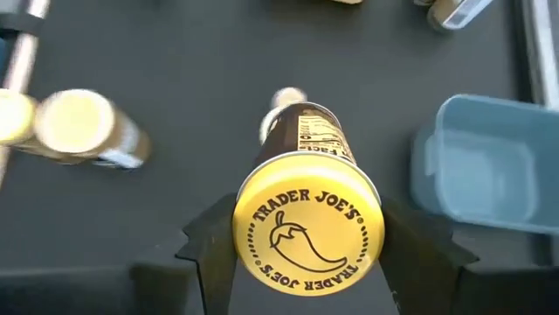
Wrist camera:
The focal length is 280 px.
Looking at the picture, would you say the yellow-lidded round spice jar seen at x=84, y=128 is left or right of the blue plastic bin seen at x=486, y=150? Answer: Left.
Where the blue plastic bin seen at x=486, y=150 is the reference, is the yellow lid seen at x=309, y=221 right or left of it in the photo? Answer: Left.
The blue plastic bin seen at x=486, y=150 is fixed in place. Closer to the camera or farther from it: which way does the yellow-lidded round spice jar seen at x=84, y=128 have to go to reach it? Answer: Farther.
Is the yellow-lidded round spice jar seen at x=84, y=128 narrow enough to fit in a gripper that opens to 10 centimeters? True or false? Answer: True.
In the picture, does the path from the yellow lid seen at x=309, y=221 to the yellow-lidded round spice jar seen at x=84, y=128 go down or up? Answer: Up.
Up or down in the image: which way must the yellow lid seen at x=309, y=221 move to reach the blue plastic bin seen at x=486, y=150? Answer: Up.
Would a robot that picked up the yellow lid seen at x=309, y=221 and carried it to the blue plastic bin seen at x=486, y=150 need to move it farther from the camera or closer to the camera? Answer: Farther.
